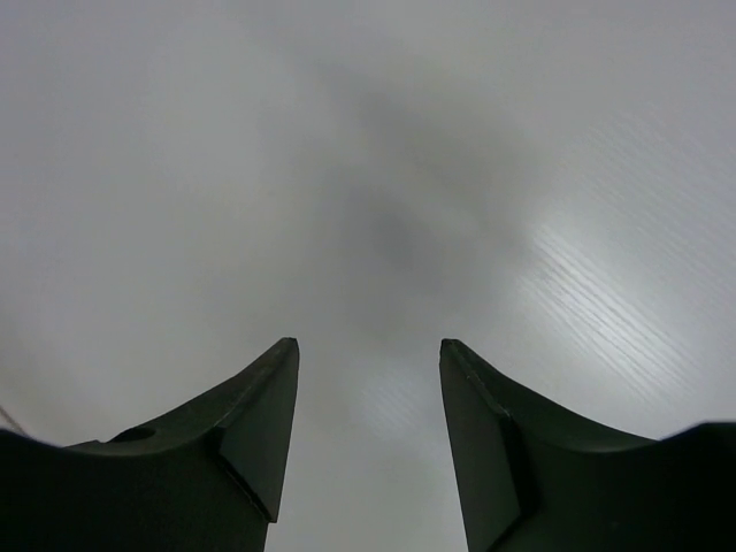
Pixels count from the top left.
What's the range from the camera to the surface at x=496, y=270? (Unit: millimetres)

289 mm

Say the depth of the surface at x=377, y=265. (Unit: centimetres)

30.7 cm

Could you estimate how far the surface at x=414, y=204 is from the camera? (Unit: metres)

0.295 m

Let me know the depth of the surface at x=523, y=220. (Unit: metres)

0.280 m

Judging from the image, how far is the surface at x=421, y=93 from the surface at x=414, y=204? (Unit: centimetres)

6.9 cm

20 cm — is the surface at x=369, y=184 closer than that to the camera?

No

